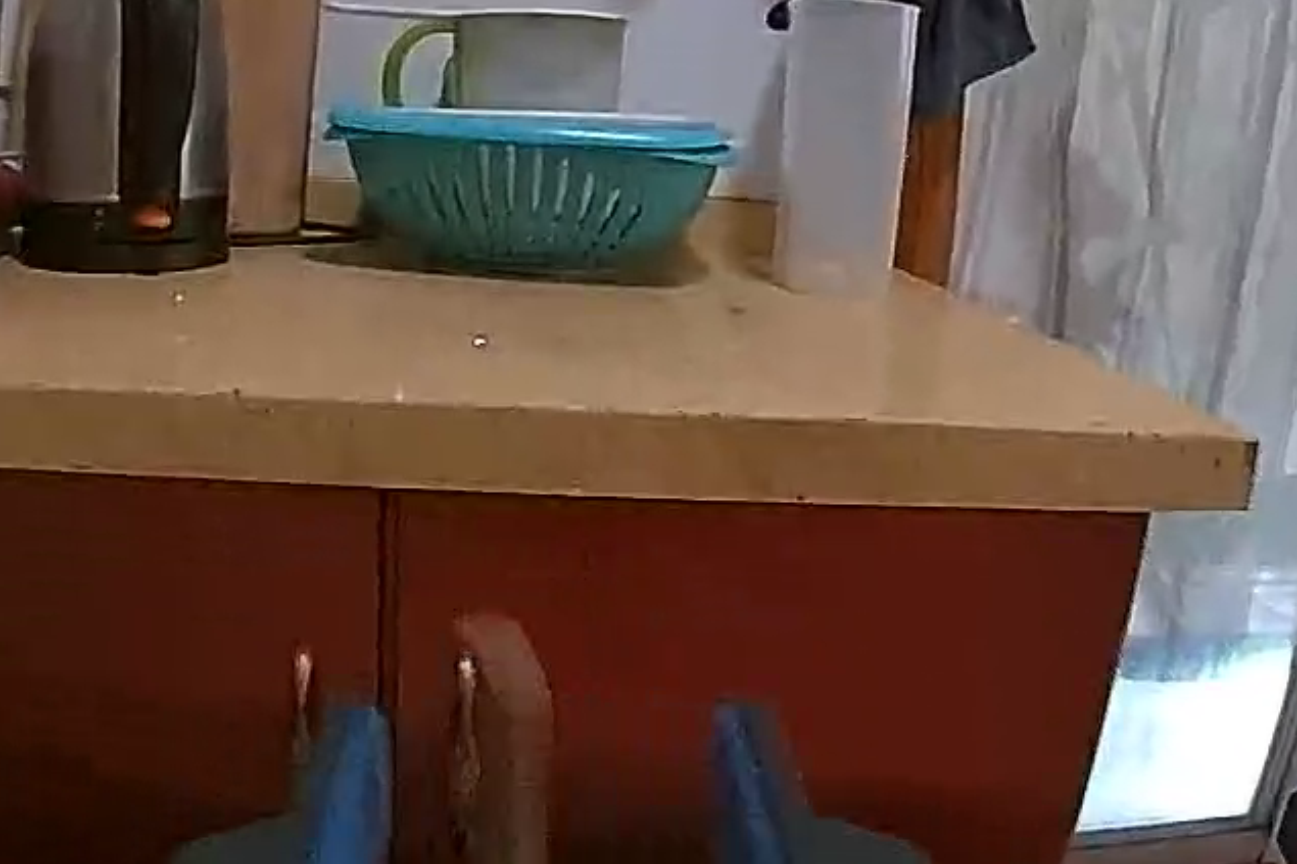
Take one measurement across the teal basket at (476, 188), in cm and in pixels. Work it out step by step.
Actual span ≈ 23.1 cm
Opposite edges: (359, 185), (700, 201)
Span in pixels = √((700 − 359)² + (201 − 185)²) = 341 px
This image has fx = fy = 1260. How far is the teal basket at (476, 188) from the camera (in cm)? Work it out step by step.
Distance = focal length × actual span / span in pixels = 1260 × 23.1 / 341 = 85.4 cm
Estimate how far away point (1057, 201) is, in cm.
132.0
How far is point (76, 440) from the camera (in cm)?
50.6
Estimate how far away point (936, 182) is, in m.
1.061
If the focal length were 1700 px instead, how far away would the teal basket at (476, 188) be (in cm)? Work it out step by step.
Distance = focal length × actual span / span in pixels = 1700 × 23.1 / 341 = 115.2 cm
